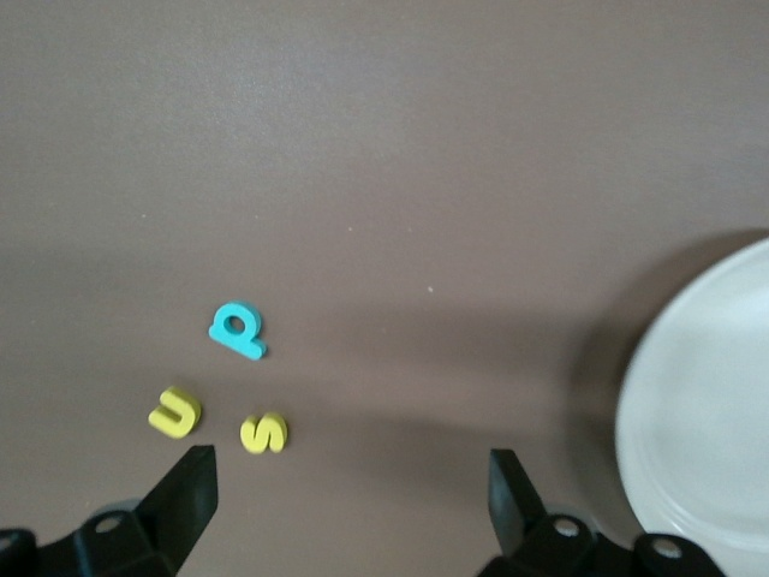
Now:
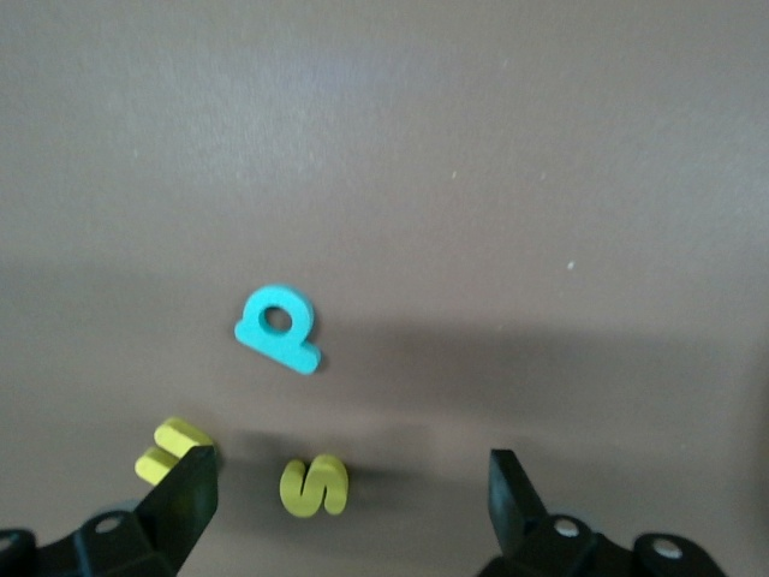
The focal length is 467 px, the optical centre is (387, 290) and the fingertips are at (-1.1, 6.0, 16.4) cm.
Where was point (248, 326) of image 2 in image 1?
[216, 328]
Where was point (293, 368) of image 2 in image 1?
[246, 355]
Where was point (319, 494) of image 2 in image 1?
[266, 438]
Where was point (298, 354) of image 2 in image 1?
[249, 346]
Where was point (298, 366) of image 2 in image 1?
[249, 354]
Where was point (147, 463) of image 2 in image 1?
[156, 415]
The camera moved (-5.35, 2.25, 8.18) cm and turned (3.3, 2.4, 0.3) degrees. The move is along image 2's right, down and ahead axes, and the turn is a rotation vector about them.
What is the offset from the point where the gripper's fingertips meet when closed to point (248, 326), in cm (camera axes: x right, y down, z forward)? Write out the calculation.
Match in image 1: (216, 328)
Lens distortion: small
Corrected for the turn = (216, 328) rotated by (-3.3, -2.4, -0.3) degrees = (193, 357)
Shift in x = 193 - 248 = -55 px
Pixels from centre = 193 - 387 = -194 px
Depth = (focal length * move right - pixels from centre * move ahead) / shift = (467 * (-5.35) - (-194) * 8.18) / (-55) = (-2498.45 - (-1586.92)) / (-55) = -911.53 / (-55) = 16.6 cm
Right of the camera = (x - centre x) * depth / focal length = (248 - 387) * 16.6 / 467 = -4.9 cm
Down from the camera = (y - centre y) * depth / focal length = (326 - 290) * 16.6 / 467 = 1.3 cm
Offset = (right, down, depth) - fingertips = (-4.9, 1.3, 16.6) - (-1.1, 6.0, 16.4) = (-3.8, -4.7, 0.2) cm
Would the fingertips close on that exact spot? no
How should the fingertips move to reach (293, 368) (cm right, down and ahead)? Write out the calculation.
Match in image 1: (246, 355)
Lens distortion: small
Corrected for the turn = (246, 355) rotated by (-3.3, -2.4, -0.3) degrees = (223, 385)
Shift in x = 223 - 293 = -70 px
Pixels from centre = 223 - 387 = -164 px
Depth = (focal length * move right - pixels from centre * move ahead) / shift = (467 * (-5.35) - (-164) * 8.18) / (-70) = (-2498.45 - (-1341.52)) / (-70) = -1156.93 / (-70) = 16.5 cm
Right of the camera = (x - centre x) * depth / focal length = (293 - 387) * 16.5 / 467 = -3.3 cm
Down from the camera = (y - centre y) * depth / focal length = (368 - 290) * 16.5 / 467 = 2.8 cm
Offset = (right, down, depth) - fingertips = (-3.3, 2.8, 16.5) - (-1.1, 6.0, 16.4) = (-2.2, -3.2, 0.1) cm
Would the fingertips close on that exact spot? no
